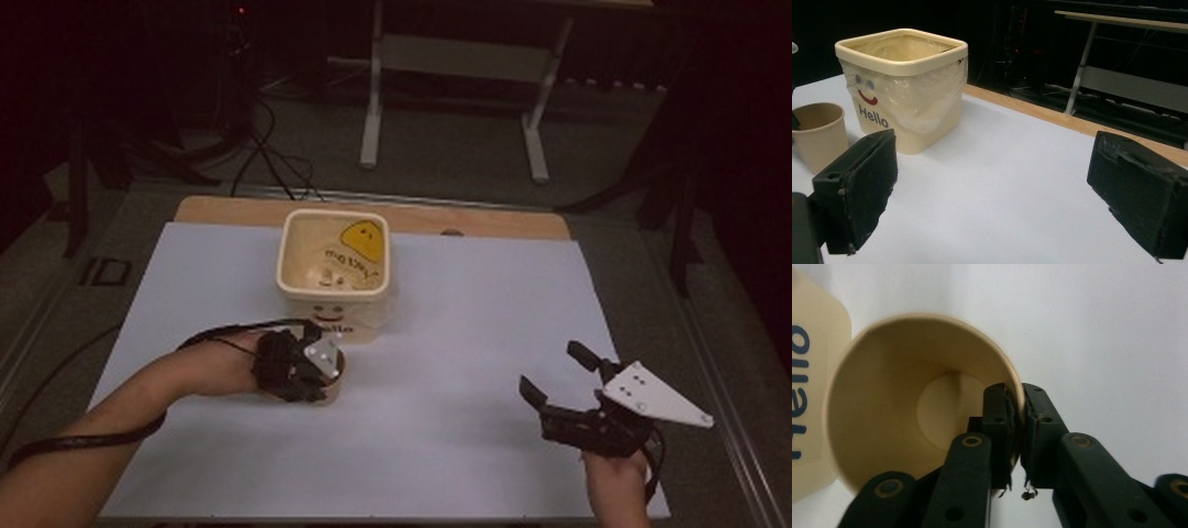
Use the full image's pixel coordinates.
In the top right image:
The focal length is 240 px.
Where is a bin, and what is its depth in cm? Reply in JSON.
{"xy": [912, 99], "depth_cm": 32.1}
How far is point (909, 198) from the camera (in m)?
0.304
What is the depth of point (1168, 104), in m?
1.605
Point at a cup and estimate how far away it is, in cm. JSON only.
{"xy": [821, 134], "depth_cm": 28.6}
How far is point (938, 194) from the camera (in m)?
0.312
